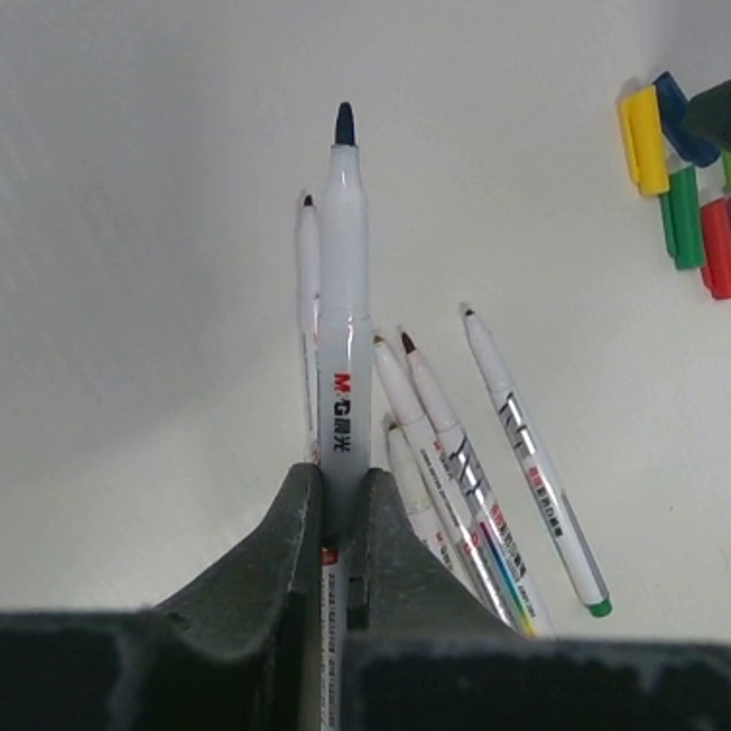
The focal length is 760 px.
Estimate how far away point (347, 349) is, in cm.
12.9
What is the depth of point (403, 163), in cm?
25.7
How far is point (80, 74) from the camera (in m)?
0.212
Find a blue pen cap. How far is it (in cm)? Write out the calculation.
Position in the image: (695, 149)
Edges: (654, 83), (706, 165)
Size in the image = √((706 - 654)² + (165 - 83)²) = 97 px
True size ≈ 4.1 cm
Distance = focal length · true size / size in the image = 760 · 4.1 / 97 = 32.1 cm
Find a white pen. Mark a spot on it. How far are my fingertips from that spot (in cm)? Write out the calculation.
Where the fingertips would meet: at (387, 491), depth ≈ 14.9 cm
White pen: at (544, 482), depth ≈ 27.8 cm
Forward = object depth - fingertip depth = 27.8 - 14.9 = 12.9 cm
Right of the fingertips ≈ 5.9 cm
Down from the fingertips ≈ 1.3 cm
Total distance = √(forward² + right² + down²) = √(12.9² + 5.9² + 1.3²) = 14.2 cm
